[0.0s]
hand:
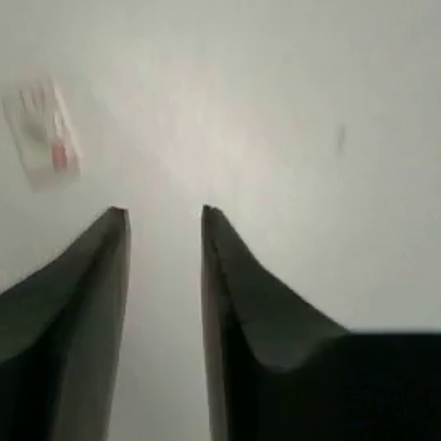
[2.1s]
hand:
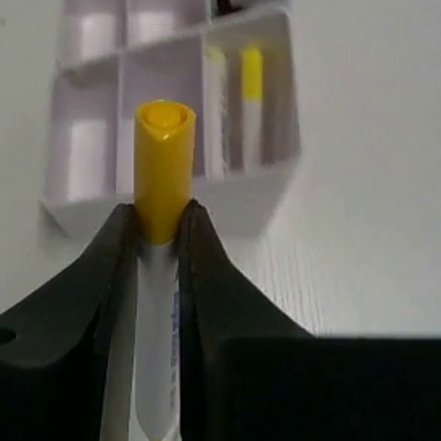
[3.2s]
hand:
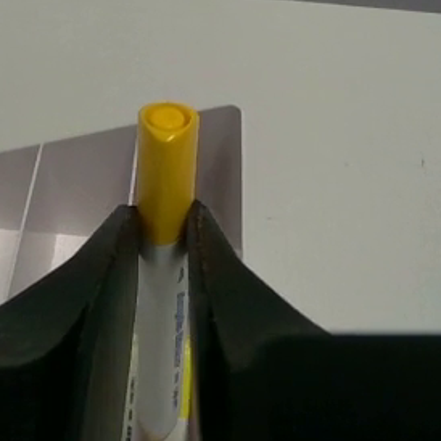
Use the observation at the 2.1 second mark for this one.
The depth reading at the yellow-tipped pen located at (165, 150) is 13 cm.
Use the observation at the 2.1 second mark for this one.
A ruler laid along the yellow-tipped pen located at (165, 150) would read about 3 cm.
